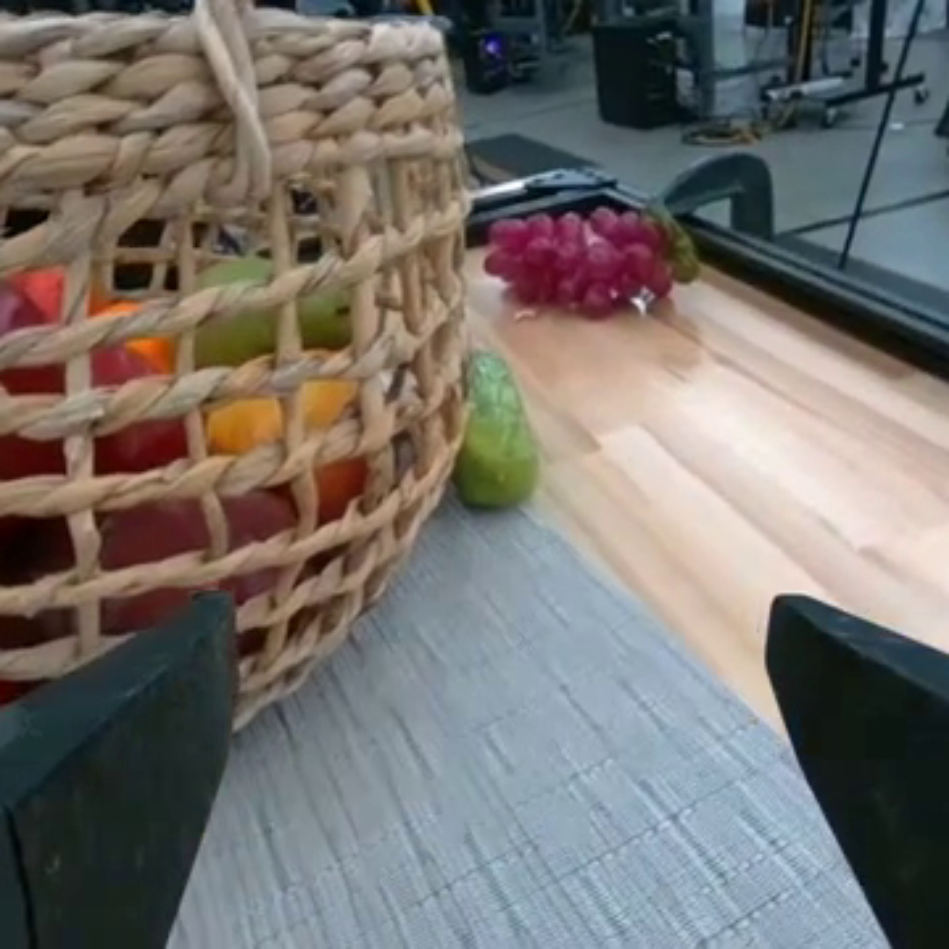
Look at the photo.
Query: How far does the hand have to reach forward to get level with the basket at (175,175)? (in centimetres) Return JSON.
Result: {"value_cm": 8.9}
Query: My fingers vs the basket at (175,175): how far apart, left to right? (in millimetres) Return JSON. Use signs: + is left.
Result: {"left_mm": 65}
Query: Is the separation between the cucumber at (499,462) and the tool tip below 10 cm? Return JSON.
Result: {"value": false}
